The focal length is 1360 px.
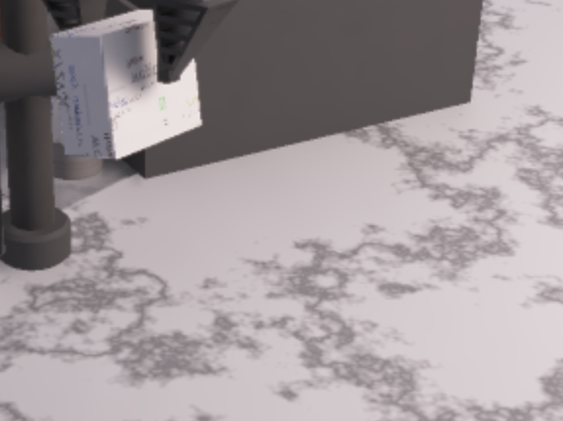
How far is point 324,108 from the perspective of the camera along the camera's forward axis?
1.430 meters

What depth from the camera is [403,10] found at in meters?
1.430

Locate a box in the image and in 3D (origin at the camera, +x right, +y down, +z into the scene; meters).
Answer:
(118, 89), at (-0.083, -0.063, 0.697)

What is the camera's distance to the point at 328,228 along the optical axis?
128.0 cm

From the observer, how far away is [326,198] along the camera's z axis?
52.39 inches

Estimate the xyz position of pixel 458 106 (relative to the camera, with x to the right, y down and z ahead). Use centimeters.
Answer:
(18.9, -11.4, 153.3)

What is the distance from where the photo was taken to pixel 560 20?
1.777 metres

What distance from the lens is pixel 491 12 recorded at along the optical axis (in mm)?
1795

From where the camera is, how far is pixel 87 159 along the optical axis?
1329 mm

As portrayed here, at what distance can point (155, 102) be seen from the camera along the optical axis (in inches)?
28.53
